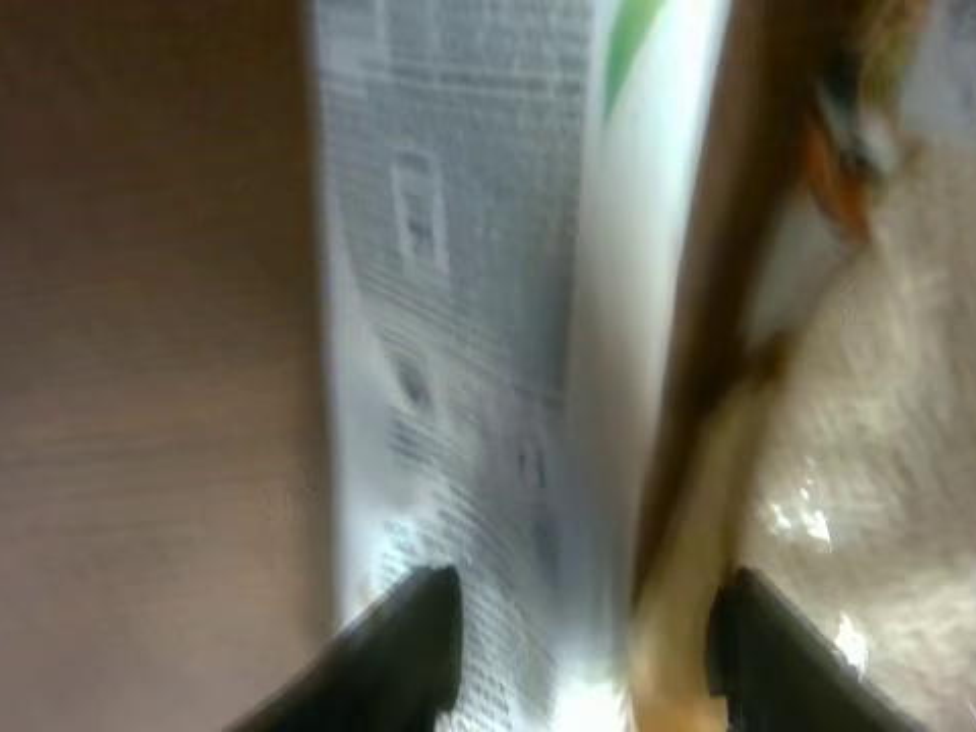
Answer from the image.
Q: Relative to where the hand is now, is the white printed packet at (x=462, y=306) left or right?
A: left
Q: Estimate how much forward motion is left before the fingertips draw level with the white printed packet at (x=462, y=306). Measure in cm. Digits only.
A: 4.3
